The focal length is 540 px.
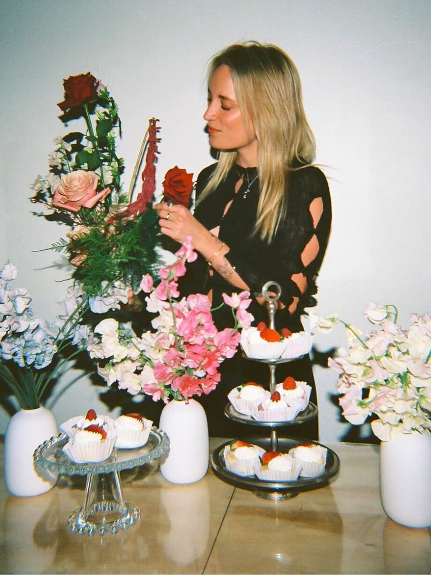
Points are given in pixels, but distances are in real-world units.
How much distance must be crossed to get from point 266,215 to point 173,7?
3.05 feet

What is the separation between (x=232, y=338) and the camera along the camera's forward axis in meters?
1.14

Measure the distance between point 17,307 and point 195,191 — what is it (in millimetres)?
1035

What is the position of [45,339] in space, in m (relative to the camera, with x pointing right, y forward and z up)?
(-0.39, 1.26, -0.12)

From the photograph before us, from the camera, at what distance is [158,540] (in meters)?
1.01

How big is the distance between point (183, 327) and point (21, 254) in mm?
1457

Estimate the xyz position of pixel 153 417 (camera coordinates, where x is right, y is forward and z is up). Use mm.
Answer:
(-241, 2127, -508)

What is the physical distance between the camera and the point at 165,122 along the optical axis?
83.6 inches

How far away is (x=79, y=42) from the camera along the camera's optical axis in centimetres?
216

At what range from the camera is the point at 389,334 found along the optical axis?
1046 millimetres

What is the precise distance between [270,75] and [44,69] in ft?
3.25

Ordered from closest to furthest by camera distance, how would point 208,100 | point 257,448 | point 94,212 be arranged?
point 257,448 < point 94,212 < point 208,100

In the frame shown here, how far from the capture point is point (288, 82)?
1.81 meters

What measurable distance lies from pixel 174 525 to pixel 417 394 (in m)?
0.53

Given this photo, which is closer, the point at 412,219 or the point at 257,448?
the point at 257,448

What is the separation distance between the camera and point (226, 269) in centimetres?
163

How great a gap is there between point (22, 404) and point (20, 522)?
0.26 m

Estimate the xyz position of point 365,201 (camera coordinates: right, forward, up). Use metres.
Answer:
(0.55, 2.01, 0.32)

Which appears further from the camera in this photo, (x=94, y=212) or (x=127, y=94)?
(x=127, y=94)

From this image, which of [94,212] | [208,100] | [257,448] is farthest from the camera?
[208,100]

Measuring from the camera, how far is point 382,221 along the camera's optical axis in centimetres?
200

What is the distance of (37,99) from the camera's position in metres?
2.23

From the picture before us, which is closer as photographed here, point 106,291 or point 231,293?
point 106,291
